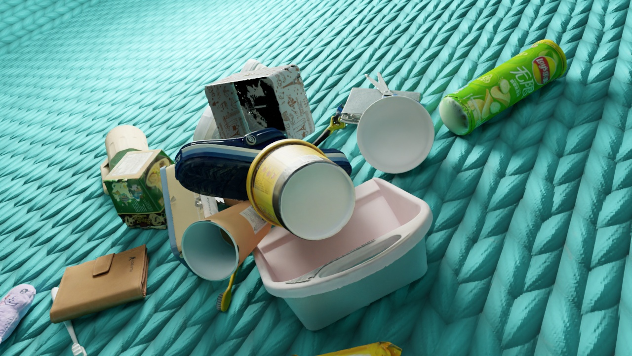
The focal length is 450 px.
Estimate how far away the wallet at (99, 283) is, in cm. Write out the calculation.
Edge pixels: (52, 301), (147, 273)
Actual span across the line of sight ≈ 14.9 cm
Apparent span = sqrt((147 - 52)^2 + (301 - 273)^2) = 99 px
Distance = focal length * actual span / apparent span = 450 * 14.9 / 99 = 67.7 cm
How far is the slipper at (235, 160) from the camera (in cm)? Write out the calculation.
Edge pixels: (178, 181), (340, 151)
Actual span across the line of sight ≈ 23.9 cm
Apparent span = sqrt((340 - 178)^2 + (181 - 151)^2) = 165 px
Distance = focal length * actual span / apparent span = 450 * 23.9 / 165 = 65.2 cm
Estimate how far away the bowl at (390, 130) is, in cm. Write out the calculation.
Edge pixels: (356, 134), (434, 133)
Actual span across the line of sight ≈ 12.5 cm
Apparent span = sqrt((434 - 356)^2 + (134 - 133)^2) = 78 px
Distance = focal length * actual span / apparent span = 450 * 12.5 / 78 = 72.1 cm
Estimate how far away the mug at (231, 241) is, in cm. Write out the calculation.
Edge pixels: (190, 269), (252, 207)
Actual span across the line of sight ≈ 11.6 cm
Apparent span = sqrt((252 - 190)^2 + (269 - 207)^2) = 88 px
Distance = focal length * actual span / apparent span = 450 * 11.6 / 88 = 59.3 cm
